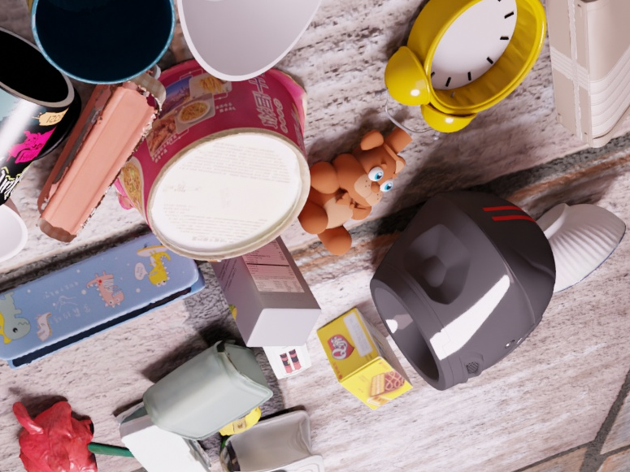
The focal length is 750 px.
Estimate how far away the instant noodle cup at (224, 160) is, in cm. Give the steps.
Endpoints: (194, 60), (194, 259)
Actual size ≈ 16.7 cm
Apparent size = 259 − 60 = 199 px
Depth = focal length × actual size / apparent size = 750 × 16.7 / 199 = 62.9 cm
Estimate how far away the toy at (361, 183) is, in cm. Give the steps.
Endpoints: (405, 131), (324, 245)
Actual size ≈ 13.2 cm
Apparent size = √((405 − 324)² + (245 − 131)²) = 140 px
Depth = focal length × actual size / apparent size = 750 × 13.2 / 140 = 70.7 cm
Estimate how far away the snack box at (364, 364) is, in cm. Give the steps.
Endpoints: (337, 317), (387, 402)
Actual size ≈ 12.3 cm
Apparent size = √((387 − 337)² + (402 − 317)²) = 99 px
Depth = focal length × actual size / apparent size = 750 × 12.3 / 99 = 93.2 cm
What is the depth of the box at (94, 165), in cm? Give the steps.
Endpoints: (154, 67), (60, 241)
Actual size ≈ 15.4 cm
Apparent size = √((154 − 60)² + (241 − 67)²) = 198 px
Depth = focal length × actual size / apparent size = 750 × 15.4 / 198 = 58.3 cm
